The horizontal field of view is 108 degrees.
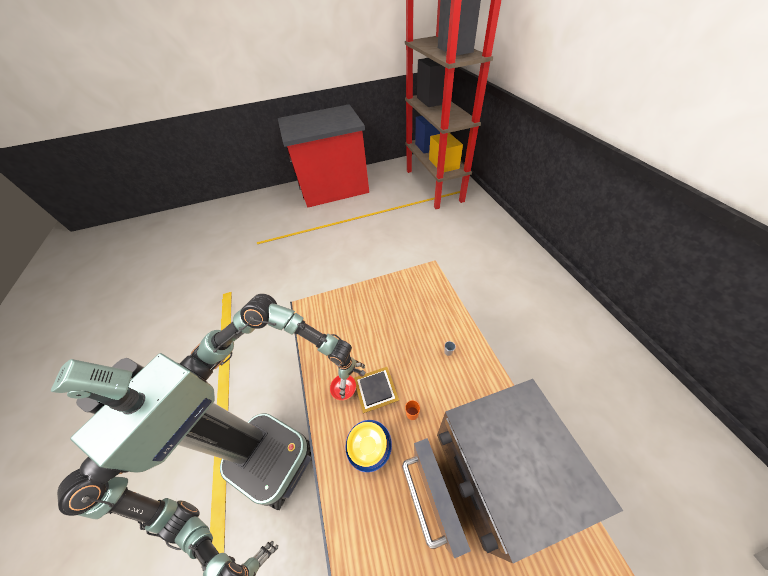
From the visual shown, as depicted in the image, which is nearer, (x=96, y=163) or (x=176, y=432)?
(x=176, y=432)

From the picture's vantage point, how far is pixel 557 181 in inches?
109.75

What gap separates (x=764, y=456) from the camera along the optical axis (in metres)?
1.796

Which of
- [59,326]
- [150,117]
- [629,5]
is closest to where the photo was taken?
[629,5]

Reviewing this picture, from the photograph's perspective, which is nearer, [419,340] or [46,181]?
[419,340]

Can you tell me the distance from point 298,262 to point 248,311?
7.869 ft

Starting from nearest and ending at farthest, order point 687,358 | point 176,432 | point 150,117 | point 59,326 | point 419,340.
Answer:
point 176,432, point 419,340, point 687,358, point 59,326, point 150,117

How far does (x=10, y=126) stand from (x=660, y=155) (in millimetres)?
6014

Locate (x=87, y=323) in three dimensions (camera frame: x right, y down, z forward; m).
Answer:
(-3.025, 0.362, 2.883)

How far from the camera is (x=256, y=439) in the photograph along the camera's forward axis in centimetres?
179.8

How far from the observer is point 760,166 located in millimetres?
1539

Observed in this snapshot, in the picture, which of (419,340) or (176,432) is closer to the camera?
(176,432)

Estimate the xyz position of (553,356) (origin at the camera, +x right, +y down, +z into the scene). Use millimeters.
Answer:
(1405, 568, 2342)

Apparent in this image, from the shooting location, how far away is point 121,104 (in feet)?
10.290

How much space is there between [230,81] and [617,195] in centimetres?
414.1

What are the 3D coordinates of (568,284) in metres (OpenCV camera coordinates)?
(1.824, -0.035, 2.793)

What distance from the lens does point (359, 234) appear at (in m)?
3.476

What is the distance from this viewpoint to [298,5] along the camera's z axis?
3.003 metres

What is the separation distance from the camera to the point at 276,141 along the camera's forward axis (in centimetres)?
388.6

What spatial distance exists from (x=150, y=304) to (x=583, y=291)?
14.454 feet

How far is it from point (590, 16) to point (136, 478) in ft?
15.486

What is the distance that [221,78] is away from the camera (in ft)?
10.619

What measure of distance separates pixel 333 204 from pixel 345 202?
16.8cm
